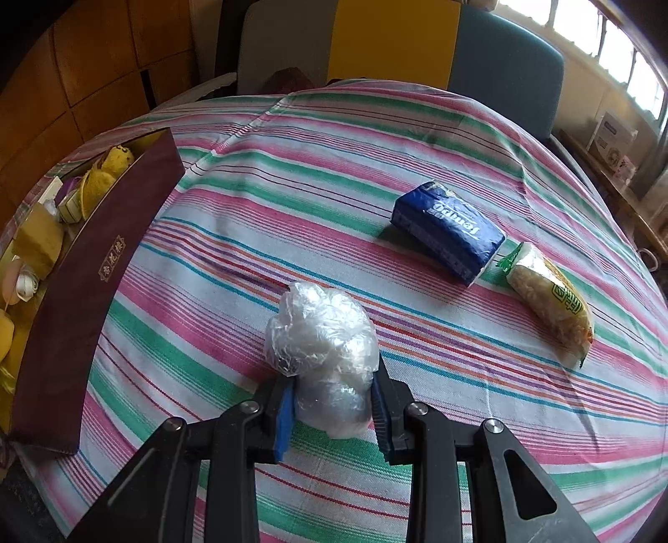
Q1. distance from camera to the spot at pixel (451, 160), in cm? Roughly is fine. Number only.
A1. 25

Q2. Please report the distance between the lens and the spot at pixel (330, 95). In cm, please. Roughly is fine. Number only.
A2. 29

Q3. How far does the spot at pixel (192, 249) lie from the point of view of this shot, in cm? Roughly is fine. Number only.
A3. 16

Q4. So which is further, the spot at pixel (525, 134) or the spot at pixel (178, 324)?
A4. spot at pixel (525, 134)

